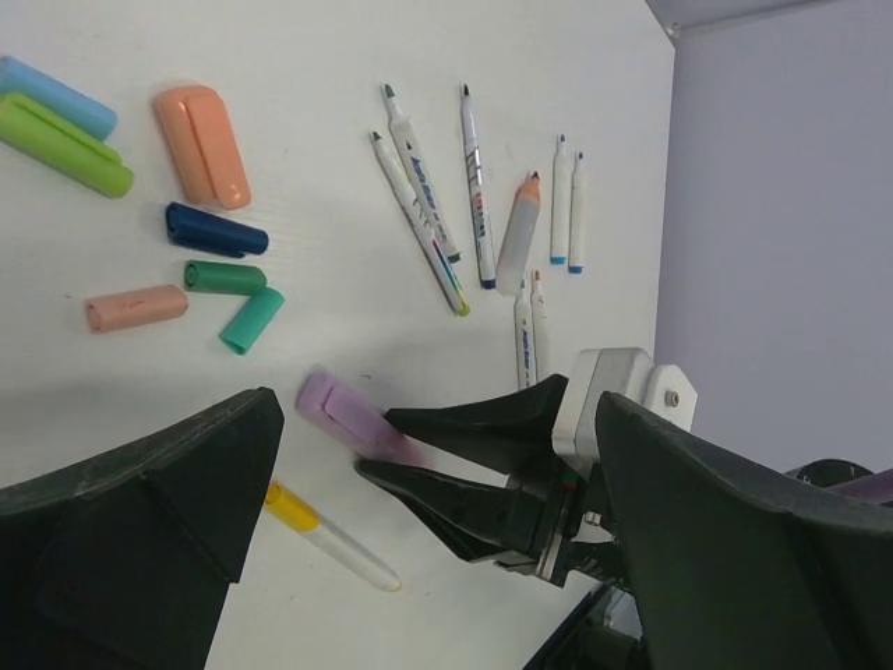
Would rotating the camera to the right push the blue cap at (193, 229) further from the centre of view?
Answer:
Yes.
Poking the green pen cap at (32, 129) so it drifts away from the blue cap at (193, 229): left or right side, as the camera sees it?
Answer:
Right.
